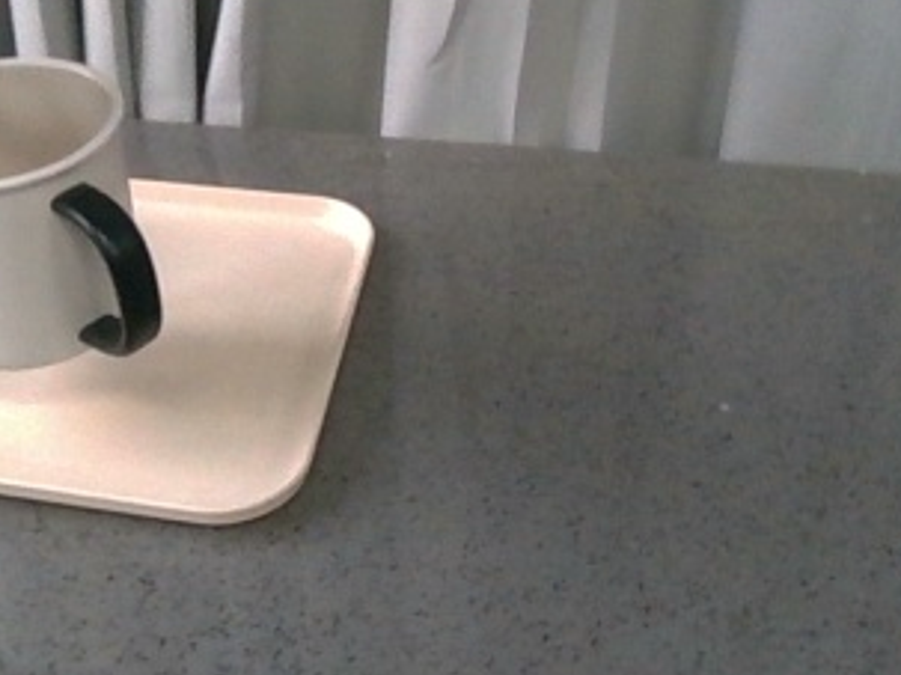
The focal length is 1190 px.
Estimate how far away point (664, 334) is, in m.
0.527
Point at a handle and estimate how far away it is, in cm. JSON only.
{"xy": [81, 203], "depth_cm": 40.3}
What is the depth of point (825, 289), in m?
0.556
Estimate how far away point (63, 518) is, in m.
0.432
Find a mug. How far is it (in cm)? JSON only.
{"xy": [16, 245], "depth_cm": 40.4}
